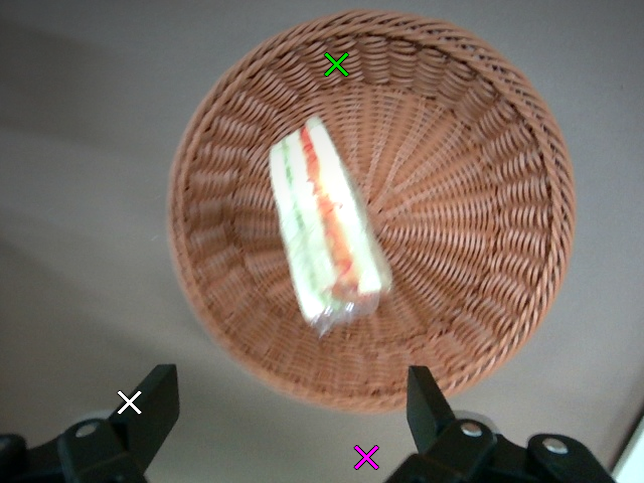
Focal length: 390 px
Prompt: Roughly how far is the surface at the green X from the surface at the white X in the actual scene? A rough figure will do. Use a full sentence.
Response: The distance of the surface at the green X from the surface at the white X is about 258 mm.

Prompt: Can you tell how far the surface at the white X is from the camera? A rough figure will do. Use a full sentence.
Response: The distance between the lens and the surface at the white X is 119 mm.

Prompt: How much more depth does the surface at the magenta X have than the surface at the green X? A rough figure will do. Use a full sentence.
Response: How much farther the surface at the magenta X is than the surface at the green X from the camera: 99 mm.

